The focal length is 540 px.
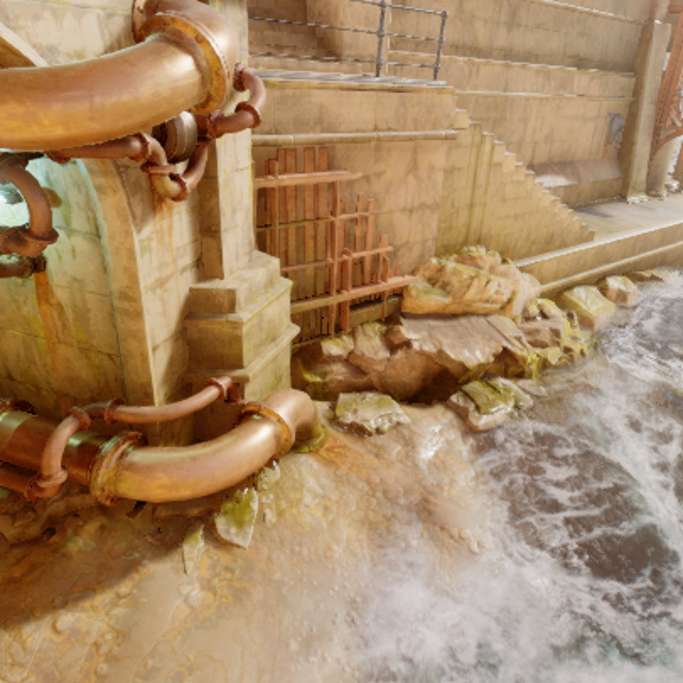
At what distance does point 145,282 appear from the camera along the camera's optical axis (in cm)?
542

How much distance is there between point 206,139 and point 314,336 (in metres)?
3.99

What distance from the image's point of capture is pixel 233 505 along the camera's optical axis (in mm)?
6633

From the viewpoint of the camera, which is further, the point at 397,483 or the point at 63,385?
the point at 397,483

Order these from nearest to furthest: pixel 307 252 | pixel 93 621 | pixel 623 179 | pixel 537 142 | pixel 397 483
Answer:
1. pixel 93 621
2. pixel 397 483
3. pixel 307 252
4. pixel 537 142
5. pixel 623 179

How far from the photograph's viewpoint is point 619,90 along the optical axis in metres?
14.6

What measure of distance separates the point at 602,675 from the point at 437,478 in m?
2.85

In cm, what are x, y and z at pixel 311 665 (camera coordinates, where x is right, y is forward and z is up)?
(-24, 550, -304)

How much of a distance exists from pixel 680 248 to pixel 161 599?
52.9ft

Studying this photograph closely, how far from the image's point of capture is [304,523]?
6692 mm

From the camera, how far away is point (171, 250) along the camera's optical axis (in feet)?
18.5

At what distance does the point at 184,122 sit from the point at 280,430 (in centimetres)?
336

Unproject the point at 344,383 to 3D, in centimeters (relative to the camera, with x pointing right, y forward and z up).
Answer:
(9, 842, -61)

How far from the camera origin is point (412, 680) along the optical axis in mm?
5645

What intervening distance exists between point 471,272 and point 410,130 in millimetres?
2897

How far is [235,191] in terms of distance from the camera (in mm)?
6077

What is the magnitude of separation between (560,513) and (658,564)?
1353mm

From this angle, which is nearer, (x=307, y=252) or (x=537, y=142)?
(x=307, y=252)

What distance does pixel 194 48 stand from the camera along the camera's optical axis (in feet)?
12.8

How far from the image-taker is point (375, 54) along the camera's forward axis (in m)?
9.45

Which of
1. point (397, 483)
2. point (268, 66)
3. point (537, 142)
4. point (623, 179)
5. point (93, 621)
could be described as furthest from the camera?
point (623, 179)

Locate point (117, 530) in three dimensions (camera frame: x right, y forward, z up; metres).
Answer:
(-2.29, 6.22, -1.94)

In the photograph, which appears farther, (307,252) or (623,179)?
(623,179)
